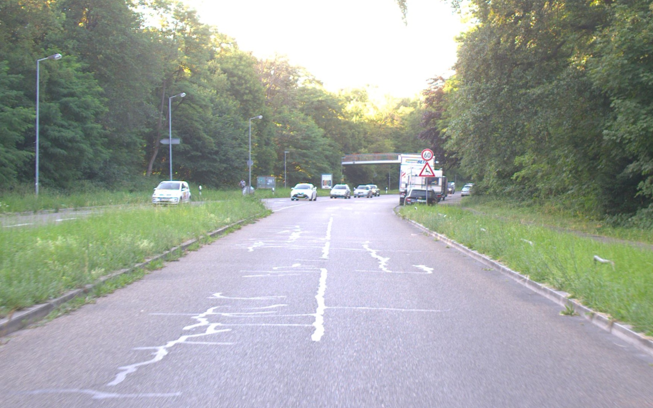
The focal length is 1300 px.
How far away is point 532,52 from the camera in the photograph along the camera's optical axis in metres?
46.5

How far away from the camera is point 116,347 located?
11589 mm

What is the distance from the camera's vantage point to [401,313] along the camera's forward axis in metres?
15.0

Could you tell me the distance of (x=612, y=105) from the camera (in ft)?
129

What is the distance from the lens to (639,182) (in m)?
41.7

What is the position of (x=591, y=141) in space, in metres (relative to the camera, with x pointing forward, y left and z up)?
(47.93, -9.75, 2.29)

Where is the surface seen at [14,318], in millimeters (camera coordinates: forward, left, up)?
(13008, 3113, -1136)

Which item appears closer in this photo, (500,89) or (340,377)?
(340,377)

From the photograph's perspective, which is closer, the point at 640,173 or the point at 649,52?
the point at 649,52

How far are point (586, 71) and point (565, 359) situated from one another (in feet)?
95.1

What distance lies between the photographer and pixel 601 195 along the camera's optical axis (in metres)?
44.6

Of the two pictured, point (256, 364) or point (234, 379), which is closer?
point (234, 379)

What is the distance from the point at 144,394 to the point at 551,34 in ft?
108

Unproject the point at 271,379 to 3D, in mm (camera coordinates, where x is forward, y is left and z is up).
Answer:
(9901, 418, -1324)

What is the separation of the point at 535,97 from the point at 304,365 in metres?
31.5

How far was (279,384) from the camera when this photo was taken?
9659 millimetres

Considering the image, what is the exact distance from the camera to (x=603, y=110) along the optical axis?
40671mm

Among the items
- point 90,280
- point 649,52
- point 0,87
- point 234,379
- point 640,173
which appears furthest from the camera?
point 0,87

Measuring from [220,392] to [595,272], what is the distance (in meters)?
9.16

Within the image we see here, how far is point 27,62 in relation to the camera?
2985 inches

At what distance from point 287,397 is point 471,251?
2022 cm

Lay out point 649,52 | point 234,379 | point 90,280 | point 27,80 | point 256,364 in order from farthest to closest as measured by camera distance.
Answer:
point 27,80, point 649,52, point 90,280, point 256,364, point 234,379

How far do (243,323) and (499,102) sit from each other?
30.7m
